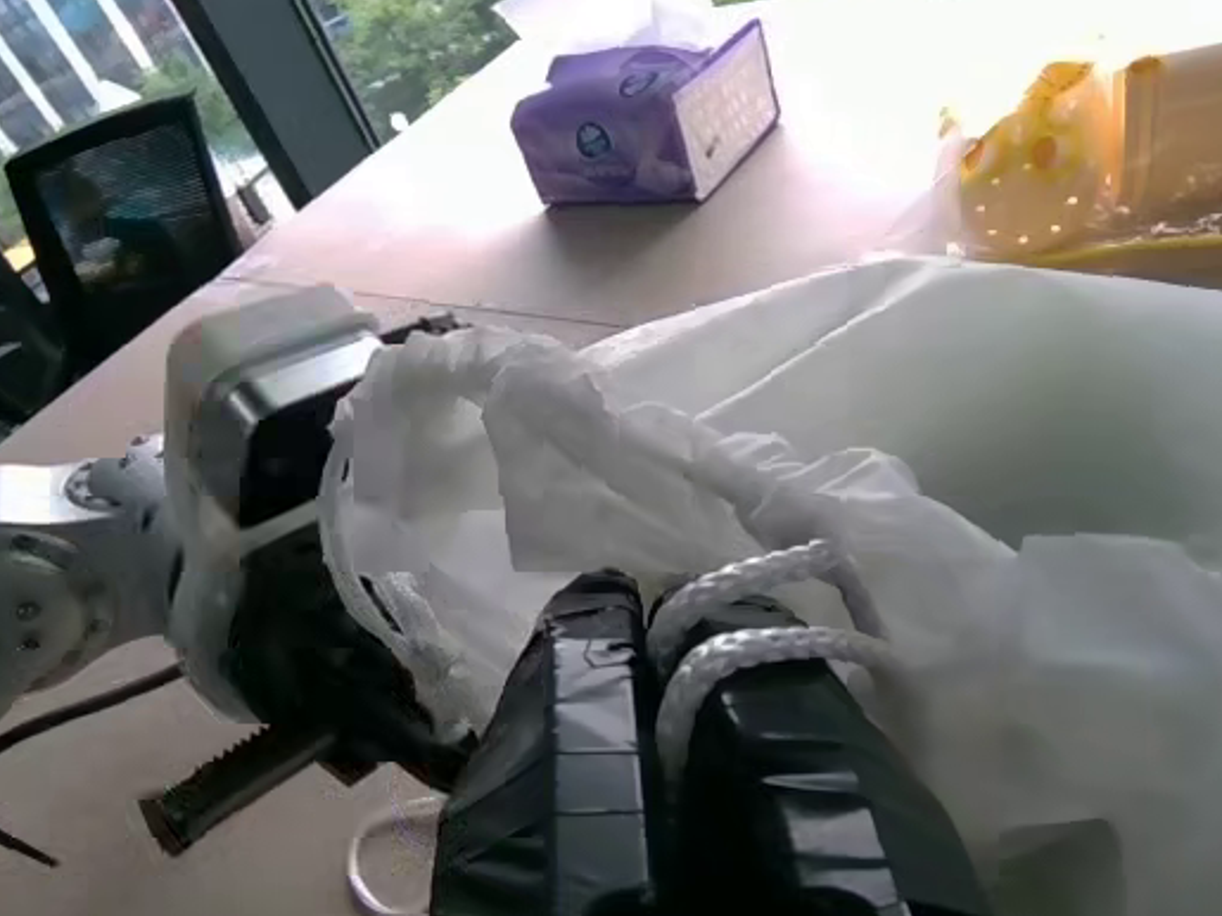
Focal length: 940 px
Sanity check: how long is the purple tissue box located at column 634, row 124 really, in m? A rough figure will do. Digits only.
0.14
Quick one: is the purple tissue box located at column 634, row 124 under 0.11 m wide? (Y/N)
Y
